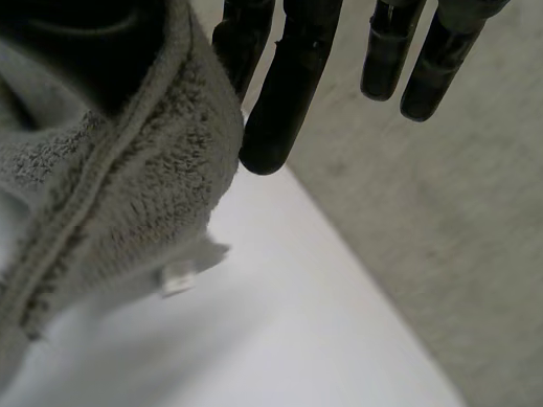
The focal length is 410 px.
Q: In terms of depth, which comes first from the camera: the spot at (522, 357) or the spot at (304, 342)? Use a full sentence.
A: The nearer to the camera, of the spot at (522, 357) and the spot at (304, 342), is the spot at (304, 342).
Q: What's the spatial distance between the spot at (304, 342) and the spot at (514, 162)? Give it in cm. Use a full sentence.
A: From the spot at (304, 342) to the spot at (514, 162) it is 39.4 cm.
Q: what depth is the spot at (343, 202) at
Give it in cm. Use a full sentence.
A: The range from the camera to the spot at (343, 202) is 71.0 cm.
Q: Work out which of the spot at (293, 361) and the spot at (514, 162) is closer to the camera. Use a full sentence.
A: Weighing the spot at (293, 361) against the spot at (514, 162) for camera distance, the nearer is the spot at (293, 361).
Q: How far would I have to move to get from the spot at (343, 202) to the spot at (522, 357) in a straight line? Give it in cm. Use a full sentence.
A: The spot at (522, 357) lies at a distance from the spot at (343, 202) of about 35.2 cm.
